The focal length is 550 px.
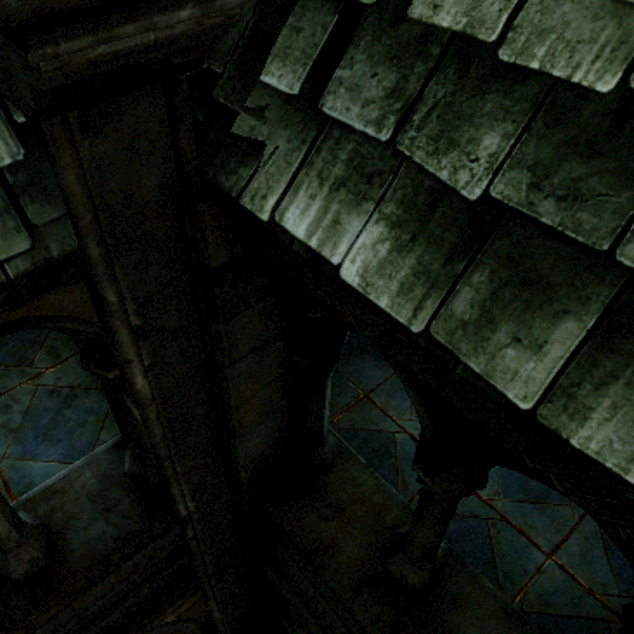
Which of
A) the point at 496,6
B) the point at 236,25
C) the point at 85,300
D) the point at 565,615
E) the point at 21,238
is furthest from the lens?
the point at 565,615

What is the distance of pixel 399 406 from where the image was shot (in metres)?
5.35

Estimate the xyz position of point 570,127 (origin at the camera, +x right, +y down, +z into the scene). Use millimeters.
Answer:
(641, -487, 1430)

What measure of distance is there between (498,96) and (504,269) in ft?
1.60

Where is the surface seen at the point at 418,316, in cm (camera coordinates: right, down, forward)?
(28, -1, 162)

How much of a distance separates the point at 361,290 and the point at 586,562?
12.4 feet

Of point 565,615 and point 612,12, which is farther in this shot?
point 565,615

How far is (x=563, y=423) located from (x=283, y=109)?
4.44ft

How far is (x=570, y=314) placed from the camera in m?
1.41

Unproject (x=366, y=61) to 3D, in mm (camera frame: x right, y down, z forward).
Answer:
(158, -839, 1774)

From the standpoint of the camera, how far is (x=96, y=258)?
1.93 metres

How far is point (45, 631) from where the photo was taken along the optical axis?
12.2ft

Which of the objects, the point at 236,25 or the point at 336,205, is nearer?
the point at 336,205

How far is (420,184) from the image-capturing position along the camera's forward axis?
5.39 ft

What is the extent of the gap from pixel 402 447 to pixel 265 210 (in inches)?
141

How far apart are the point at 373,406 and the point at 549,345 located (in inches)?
157

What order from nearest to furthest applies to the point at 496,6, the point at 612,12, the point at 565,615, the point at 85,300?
the point at 612,12 → the point at 496,6 → the point at 85,300 → the point at 565,615

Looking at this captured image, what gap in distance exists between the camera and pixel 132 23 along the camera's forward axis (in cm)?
127

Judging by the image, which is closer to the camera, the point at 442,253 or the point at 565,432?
the point at 565,432

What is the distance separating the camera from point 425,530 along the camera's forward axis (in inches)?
119

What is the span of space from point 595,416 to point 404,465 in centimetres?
373

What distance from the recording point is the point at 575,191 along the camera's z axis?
1.41m

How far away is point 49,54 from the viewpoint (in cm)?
118
